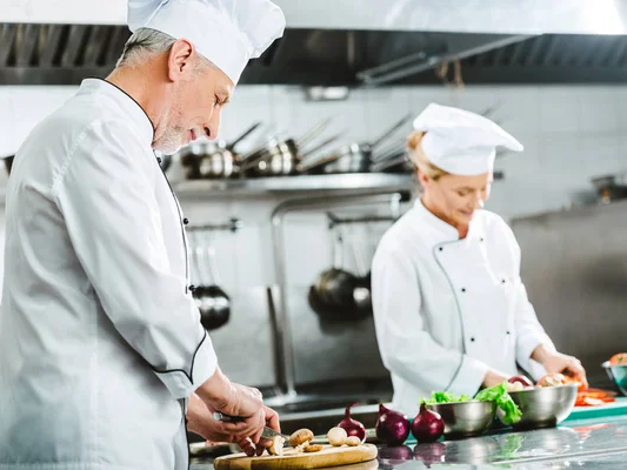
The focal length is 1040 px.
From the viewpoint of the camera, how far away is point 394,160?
4.65m

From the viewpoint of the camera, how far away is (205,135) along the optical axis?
6.38ft

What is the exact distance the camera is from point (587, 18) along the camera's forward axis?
3320 mm

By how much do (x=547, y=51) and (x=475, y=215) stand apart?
155cm

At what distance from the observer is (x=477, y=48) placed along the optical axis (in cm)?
365

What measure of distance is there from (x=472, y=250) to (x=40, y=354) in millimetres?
1829

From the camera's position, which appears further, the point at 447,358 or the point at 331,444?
the point at 447,358

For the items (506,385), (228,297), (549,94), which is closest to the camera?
(506,385)

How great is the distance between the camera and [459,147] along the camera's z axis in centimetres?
306

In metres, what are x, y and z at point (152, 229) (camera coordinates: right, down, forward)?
(-0.26, -0.01, 1.66)

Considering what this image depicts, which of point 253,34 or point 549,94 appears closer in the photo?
point 253,34

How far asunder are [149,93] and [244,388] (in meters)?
0.54

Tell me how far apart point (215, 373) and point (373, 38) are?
2.47 m

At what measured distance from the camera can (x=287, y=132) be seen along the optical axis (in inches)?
188

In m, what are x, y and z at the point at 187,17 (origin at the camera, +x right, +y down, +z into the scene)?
(-0.23, -0.40, 1.88)

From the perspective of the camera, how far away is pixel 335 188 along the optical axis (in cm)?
468

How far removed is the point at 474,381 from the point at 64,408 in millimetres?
1417

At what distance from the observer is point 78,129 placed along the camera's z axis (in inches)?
66.3

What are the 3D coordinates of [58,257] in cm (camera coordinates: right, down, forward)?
(-41, 4, 168)

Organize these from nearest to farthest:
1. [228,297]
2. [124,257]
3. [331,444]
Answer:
[124,257] < [331,444] < [228,297]

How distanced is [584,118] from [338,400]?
2061 millimetres

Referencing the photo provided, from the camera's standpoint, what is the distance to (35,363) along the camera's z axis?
1647mm

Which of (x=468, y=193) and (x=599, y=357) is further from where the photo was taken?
(x=599, y=357)
